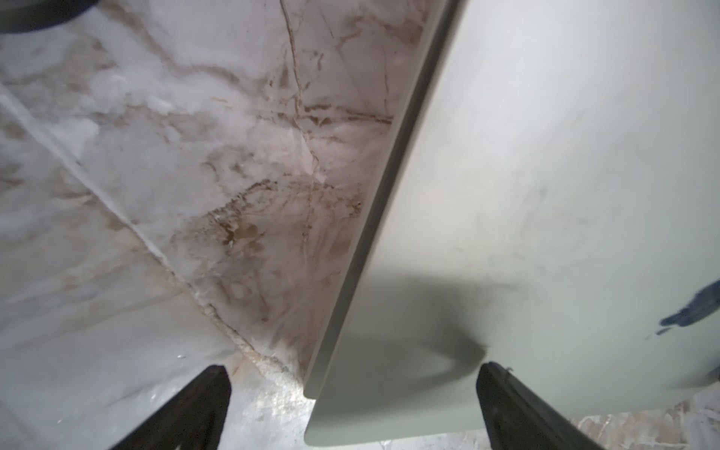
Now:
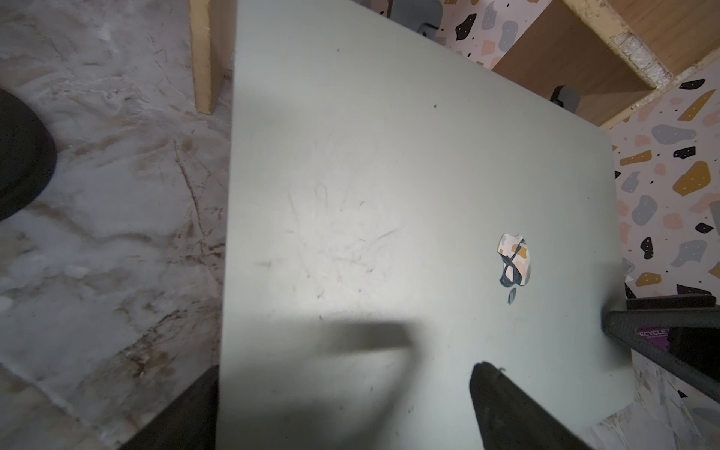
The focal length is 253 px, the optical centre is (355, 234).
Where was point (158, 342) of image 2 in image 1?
[247, 213]
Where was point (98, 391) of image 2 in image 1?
[189, 249]
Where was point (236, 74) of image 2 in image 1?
moved
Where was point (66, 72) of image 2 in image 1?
out of view
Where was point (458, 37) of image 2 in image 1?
out of view
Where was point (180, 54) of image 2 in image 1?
out of view
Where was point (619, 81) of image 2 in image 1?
out of view
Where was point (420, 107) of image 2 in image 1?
out of view
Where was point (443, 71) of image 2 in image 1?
out of view
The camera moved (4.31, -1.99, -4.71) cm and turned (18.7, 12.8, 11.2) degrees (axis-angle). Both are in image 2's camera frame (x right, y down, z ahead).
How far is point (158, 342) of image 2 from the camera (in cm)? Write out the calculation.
Match in image 1: (247, 213)
Lens distortion: small
With the camera's turn undone = (247, 213) rotated by (-18.7, -12.8, -11.2) degrees = (171, 332)
Shift in x = 171 - 158 = 13 px
Pixels from centre = 171 - 355 = -184 px
Depth = (focal length * move right - pixels from centre * move ahead) / shift = (253 * 4.31 - (-184) * (-4.71)) / 13 = (1090.43 - 866.64) / 13 = 223.79 / 13 = 17.2 cm
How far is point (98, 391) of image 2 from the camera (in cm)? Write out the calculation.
Match in image 1: (189, 249)
Lens distortion: small, but non-square pixels can throw off triangulation
Depth ≈ 14.4 cm
